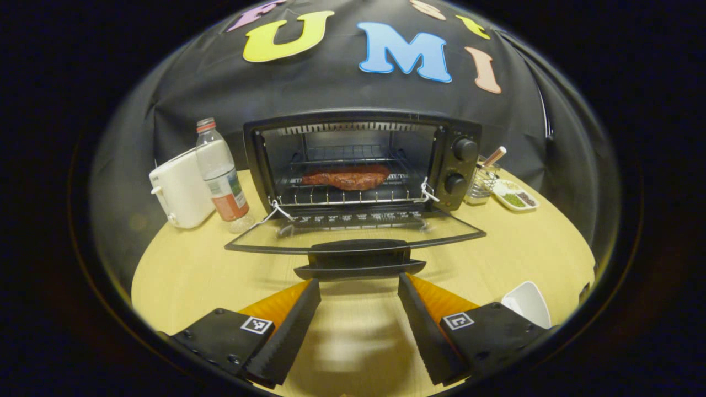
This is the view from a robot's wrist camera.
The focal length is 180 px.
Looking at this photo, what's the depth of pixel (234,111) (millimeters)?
Roughly 428 mm.
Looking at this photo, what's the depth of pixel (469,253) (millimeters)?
Roughly 219 mm.
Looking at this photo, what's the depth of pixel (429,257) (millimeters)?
Roughly 225 mm.
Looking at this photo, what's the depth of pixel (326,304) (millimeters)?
Roughly 168 mm.
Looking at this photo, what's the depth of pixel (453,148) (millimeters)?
Roughly 222 mm.
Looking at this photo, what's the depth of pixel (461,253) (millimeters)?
Roughly 223 mm.
